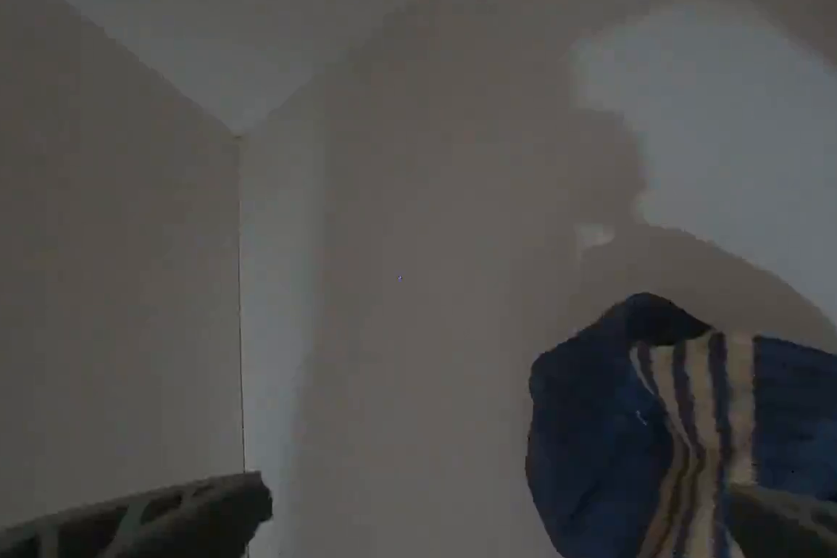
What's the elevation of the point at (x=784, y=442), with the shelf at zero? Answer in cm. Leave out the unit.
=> 6.0
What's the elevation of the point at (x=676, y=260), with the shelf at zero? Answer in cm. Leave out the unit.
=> 0.0
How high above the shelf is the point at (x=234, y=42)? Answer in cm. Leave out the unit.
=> 6.7
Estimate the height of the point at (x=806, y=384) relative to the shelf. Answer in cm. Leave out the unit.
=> 5.9
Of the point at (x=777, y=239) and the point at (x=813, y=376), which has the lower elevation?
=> point at (x=777, y=239)
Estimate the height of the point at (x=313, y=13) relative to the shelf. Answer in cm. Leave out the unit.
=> 4.4
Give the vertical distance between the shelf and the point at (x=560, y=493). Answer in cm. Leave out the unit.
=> 3.3
